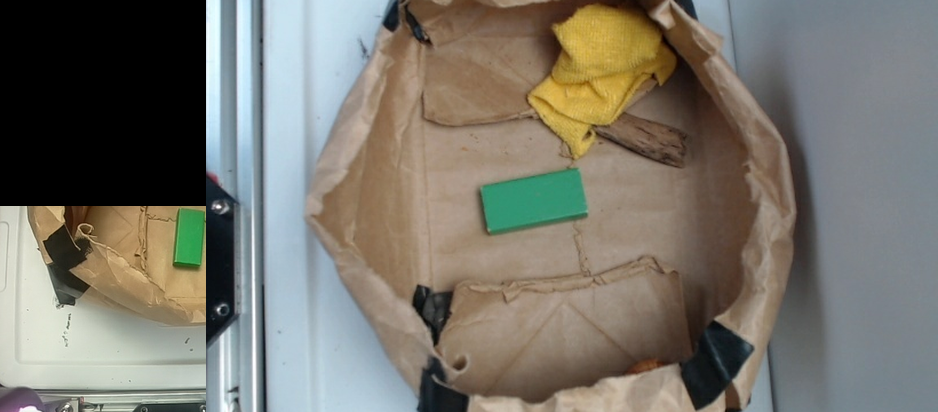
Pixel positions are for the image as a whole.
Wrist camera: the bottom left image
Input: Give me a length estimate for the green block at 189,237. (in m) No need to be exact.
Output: About 0.06 m.
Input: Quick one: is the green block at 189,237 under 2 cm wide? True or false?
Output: False.
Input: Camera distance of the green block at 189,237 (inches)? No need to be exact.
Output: About 11 in.
